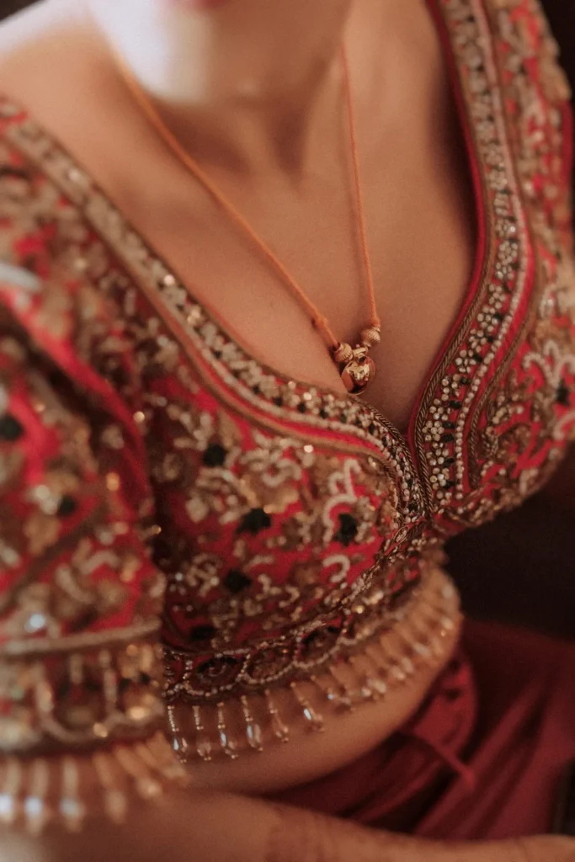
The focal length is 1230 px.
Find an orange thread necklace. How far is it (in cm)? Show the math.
Location: (339, 350)
Edge pixels: (117, 58), (373, 375)
Size in pixels = √((373 - 117)² + (375 - 58)²) = 407 px
Real size ≈ 20.0 cm
Distance = focal length · real size / size in pixels = 1230 · 20.0 / 407 = 60.4 cm
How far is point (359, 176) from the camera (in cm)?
64.6
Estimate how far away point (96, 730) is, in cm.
50.3
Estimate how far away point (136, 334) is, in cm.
52.5
